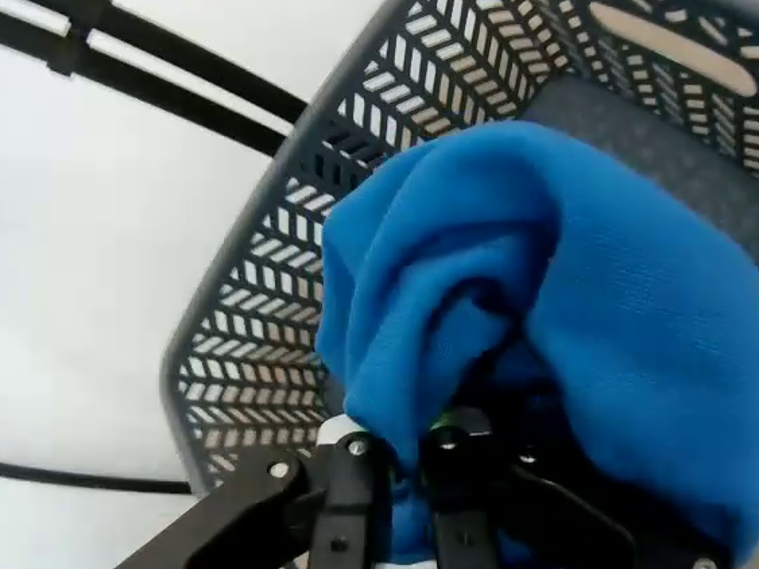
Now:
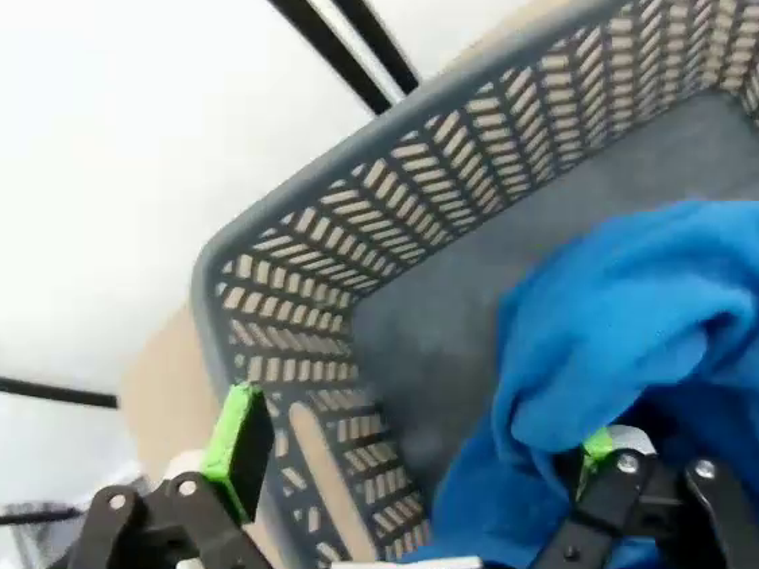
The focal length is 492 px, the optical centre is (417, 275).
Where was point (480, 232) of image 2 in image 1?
hidden
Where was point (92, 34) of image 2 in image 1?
[118, 179]
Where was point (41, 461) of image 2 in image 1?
hidden
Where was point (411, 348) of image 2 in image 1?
hidden
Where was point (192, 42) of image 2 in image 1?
[208, 166]
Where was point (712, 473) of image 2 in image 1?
on the gripper
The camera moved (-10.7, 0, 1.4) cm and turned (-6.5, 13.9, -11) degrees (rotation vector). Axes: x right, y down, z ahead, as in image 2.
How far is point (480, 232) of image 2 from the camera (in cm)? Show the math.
Match in image 1: hidden, so can't triangulate
Depth by eye ≈ 29.0 cm
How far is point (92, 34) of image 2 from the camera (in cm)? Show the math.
Match in image 1: (118, 179)
Lens distortion: too large to triangulate
Depth by eye ≈ 38.2 cm
